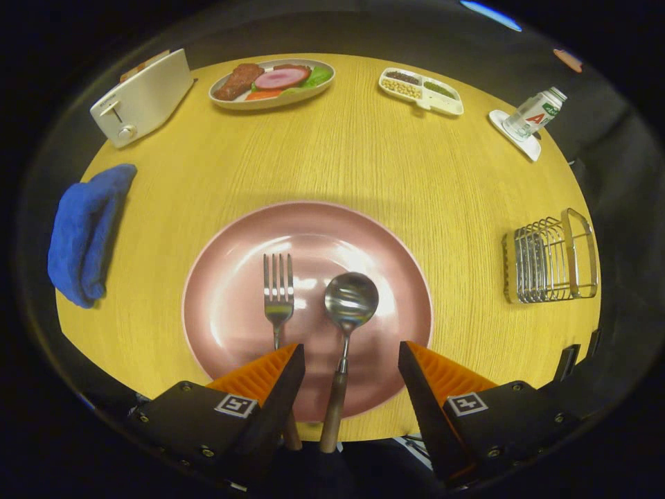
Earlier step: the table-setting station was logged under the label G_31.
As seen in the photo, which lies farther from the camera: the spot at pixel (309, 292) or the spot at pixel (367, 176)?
spot at pixel (367, 176)

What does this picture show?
A wide-angle view from above a gripper shows a wooden table set with a pink plate and cutlery, surrounded by a toaster, a cloth, a wire rack and dishes of food.

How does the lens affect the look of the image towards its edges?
Fisheye distortion with dark corners

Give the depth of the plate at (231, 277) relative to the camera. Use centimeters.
17.9

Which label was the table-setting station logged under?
G_31

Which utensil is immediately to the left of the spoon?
The fork

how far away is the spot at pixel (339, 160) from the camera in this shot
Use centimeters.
23.5

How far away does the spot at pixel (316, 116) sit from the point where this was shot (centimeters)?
25.5

